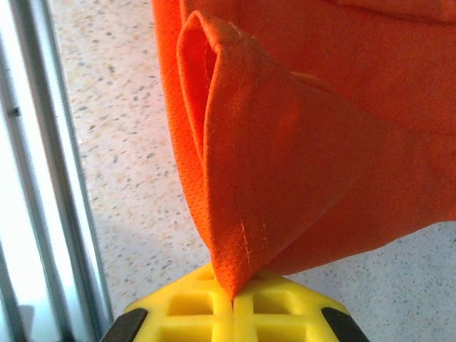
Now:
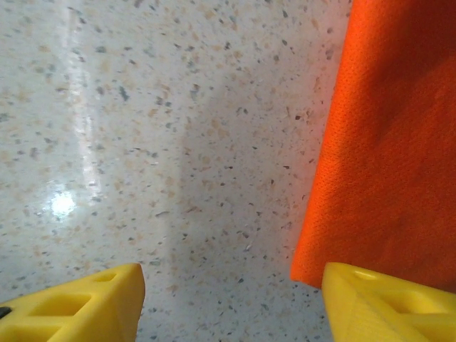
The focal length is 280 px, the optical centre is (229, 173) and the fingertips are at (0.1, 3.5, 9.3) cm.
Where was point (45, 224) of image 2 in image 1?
[170, 217]
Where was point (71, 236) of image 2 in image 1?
[185, 223]
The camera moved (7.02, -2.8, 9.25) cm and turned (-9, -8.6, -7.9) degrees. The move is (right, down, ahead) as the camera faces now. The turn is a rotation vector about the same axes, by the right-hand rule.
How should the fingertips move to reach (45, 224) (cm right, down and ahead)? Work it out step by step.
Same point in image 1: (170, 217)
Lens distortion: small
Corrected for the turn = (170, 217) rotated by (9, 8.6, 7.9) degrees = (211, 167)
Disparity in x = 211 - 45 = 166 px
Pixels from centre = 211 - 229 = -18 px
Depth = (focal length * move right - pixels from centre * move ahead) / disparity = (280 * 7.02 - (-18) * 9.25) / 166 = (1965.6 - (-166.5)) / 166 = 2132.1 / 166 = 12.8 cm
Right of the camera = (x - centre x) * depth / focal length = (45 - 229) * 12.8 / 280 = -8.4 cm
Down from the camera = (y - centre y) * depth / focal length = (224 - 173) * 12.8 / 280 = 2.3 cm
Offset = (right, down, depth) - fingertips = (-8.4, 2.3, 12.8) - (0.1, 3.5, 9.3) = (-8.5, -1.2, 3.5) cm
Would the fingertips close on that exact spot? no
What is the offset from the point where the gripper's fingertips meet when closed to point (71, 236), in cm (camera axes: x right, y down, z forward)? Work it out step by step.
Same point in image 1: (185, 223)
Lens distortion: small
Corrected for the turn = (185, 223) rotated by (9, 8.6, 7.9) degrees = (224, 175)
Disparity in x = 224 - 71 = 153 px
Pixels from centre = 224 - 229 = -5 px
Depth = (focal length * move right - pixels from centre * move ahead) / disparity = (280 * 7.02 - (-5) * 9.25) / 153 = (1965.6 - (-46.25)) / 153 = 2011.85 / 153 = 13.1 cm
Right of the camera = (x - centre x) * depth / focal length = (71 - 229) * 13.1 / 280 = -7.4 cm
Down from the camera = (y - centre y) * depth / focal length = (236 - 173) * 13.1 / 280 = 2.9 cm
Offset = (right, down, depth) - fingertips = (-7.4, 2.9, 13.1) - (0.1, 3.5, 9.3) = (-7.5, -0.6, 3.8) cm
Would the fingertips close on that exact spot? no
